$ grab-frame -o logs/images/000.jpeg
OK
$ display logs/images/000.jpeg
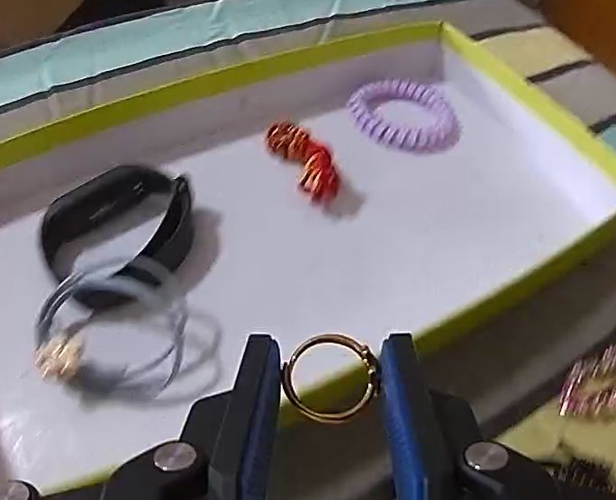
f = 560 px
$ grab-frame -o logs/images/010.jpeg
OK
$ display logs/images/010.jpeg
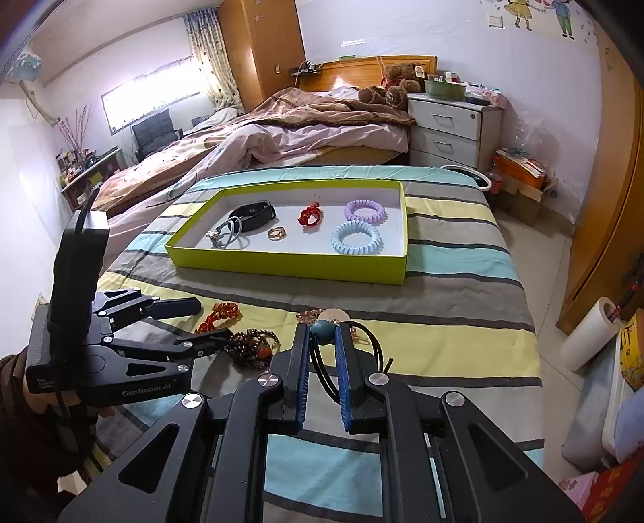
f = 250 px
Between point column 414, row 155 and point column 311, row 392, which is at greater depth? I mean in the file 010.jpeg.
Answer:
The more distant is point column 414, row 155.
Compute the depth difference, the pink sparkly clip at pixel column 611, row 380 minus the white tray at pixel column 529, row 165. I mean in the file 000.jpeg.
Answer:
Roughly -7.2 cm.
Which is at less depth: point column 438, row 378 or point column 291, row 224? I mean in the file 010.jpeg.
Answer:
The closer one is point column 438, row 378.
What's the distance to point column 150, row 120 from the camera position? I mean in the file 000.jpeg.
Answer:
About 24.0 cm.
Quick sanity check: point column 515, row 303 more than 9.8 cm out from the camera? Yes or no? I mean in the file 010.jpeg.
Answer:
yes
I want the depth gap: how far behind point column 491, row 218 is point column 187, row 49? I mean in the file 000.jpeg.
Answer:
Point column 187, row 49 sits 7.5 cm further back.
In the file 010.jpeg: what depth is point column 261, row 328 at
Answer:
Close to 20.5 cm.
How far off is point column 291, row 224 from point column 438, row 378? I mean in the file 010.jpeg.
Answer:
24.2 cm
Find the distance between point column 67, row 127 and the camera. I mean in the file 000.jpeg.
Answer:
Approximately 22.3 cm.
